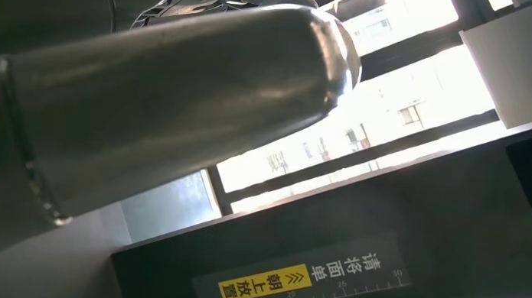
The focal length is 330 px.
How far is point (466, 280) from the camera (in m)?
0.27
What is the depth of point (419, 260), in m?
0.28
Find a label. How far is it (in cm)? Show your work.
Pixel: (282, 280)
Edge pixels: (221, 293), (308, 274)
Apparent span = √((308 - 221)² + (293 - 274)²) = 89 px
Real span ≈ 9.3 cm
Depth = focal length · real span / apparent span = 330 · 9.3 / 89 = 34.5 cm
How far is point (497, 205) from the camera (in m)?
0.27
